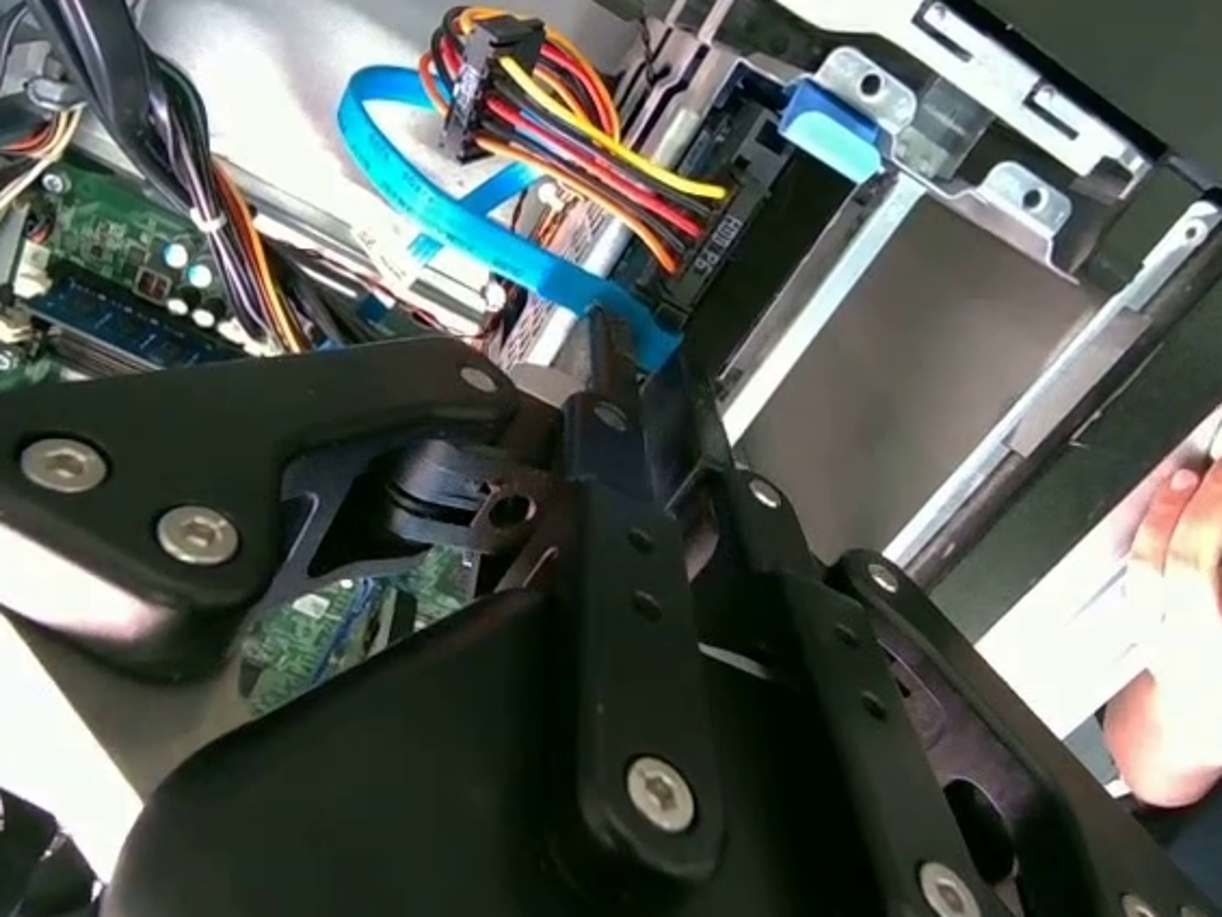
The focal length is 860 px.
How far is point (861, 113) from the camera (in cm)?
13.9
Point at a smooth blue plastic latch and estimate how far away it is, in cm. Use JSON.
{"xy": [818, 124], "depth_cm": 13.5}
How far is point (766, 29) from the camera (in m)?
0.151
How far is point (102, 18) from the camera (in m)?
0.164
